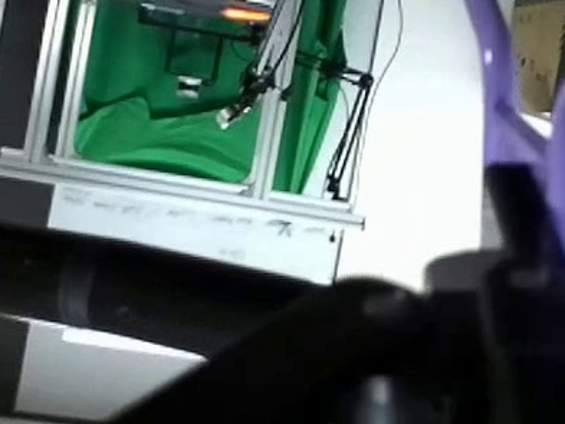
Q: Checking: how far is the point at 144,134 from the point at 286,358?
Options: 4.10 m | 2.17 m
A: 4.10 m
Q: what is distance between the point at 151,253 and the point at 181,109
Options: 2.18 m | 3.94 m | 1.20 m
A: 3.94 m
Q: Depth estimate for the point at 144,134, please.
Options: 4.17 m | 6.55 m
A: 4.17 m
